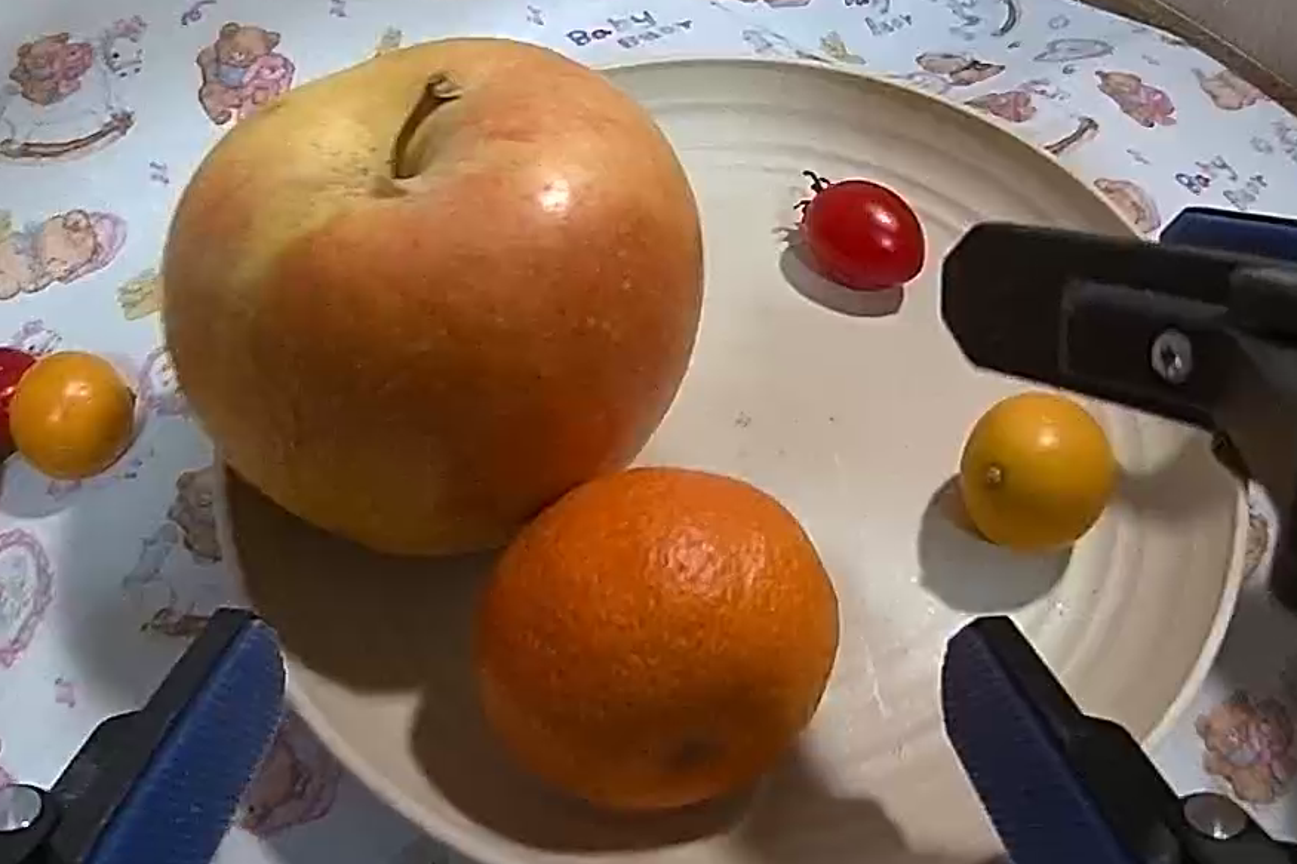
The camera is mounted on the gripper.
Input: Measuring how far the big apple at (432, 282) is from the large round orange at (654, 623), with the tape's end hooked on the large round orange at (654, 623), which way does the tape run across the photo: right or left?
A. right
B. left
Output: B
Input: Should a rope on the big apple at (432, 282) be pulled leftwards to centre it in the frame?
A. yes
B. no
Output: B
